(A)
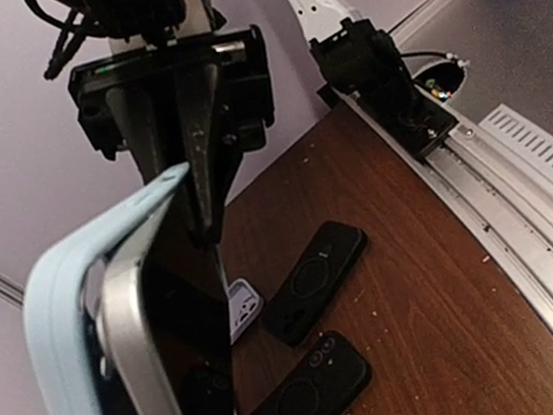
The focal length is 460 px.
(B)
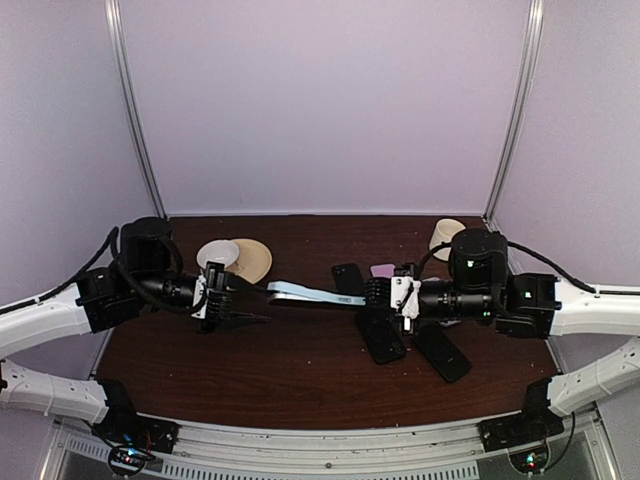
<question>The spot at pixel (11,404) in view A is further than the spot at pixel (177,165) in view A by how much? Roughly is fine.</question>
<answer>Estimated 456 mm.</answer>
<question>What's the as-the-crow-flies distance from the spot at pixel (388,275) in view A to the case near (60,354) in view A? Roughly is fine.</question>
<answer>~412 mm</answer>
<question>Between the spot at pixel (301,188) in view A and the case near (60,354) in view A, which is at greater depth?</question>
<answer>My answer is the spot at pixel (301,188) in view A.</answer>
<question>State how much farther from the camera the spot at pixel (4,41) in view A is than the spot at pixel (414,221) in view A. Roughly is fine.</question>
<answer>147 mm.</answer>
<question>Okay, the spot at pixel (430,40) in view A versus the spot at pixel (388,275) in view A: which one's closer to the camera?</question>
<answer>That's the spot at pixel (388,275) in view A.</answer>
